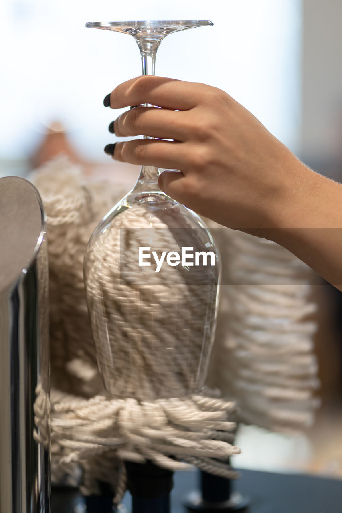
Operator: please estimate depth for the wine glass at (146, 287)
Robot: About 424 millimetres.
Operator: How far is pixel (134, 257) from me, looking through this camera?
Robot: About 427 millimetres.
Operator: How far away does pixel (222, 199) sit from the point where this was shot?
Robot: About 432 millimetres.
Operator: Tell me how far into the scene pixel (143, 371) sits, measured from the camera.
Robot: About 436 millimetres.
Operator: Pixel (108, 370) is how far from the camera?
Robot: About 449 millimetres.
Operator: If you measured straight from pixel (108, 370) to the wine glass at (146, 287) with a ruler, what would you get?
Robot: About 61 millimetres.
